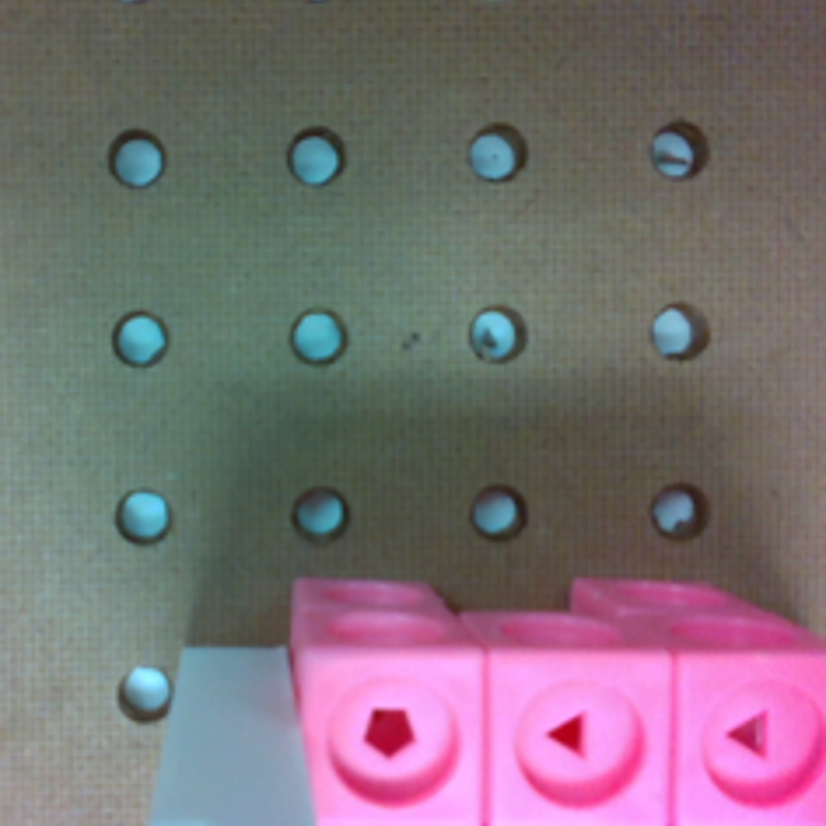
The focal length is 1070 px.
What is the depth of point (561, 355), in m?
0.153
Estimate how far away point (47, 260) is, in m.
0.152
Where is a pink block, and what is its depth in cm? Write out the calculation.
Pixel: (579, 694)
Opposite edges: (488, 719), (670, 719)
Size in pixels = 670 - 488 = 182 px
Real size ≈ 2.0 cm
Distance from the camera = focal length · real size / size in pixels = 1070 · 2.0 / 182 = 11.8 cm
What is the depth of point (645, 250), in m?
0.152
